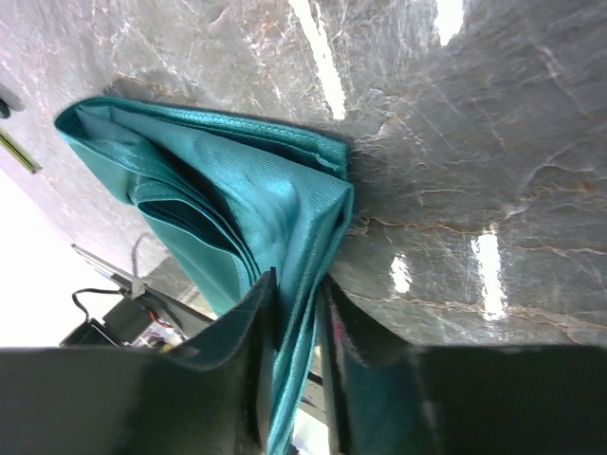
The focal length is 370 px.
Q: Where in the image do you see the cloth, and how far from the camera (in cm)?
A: x=248, y=199, 15.2 cm
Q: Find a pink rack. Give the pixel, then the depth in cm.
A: The camera can't see the pink rack from here.
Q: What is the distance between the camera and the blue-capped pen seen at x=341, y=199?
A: I don't see the blue-capped pen anywhere in the frame.
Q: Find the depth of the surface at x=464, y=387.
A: Approximately 3.1 cm
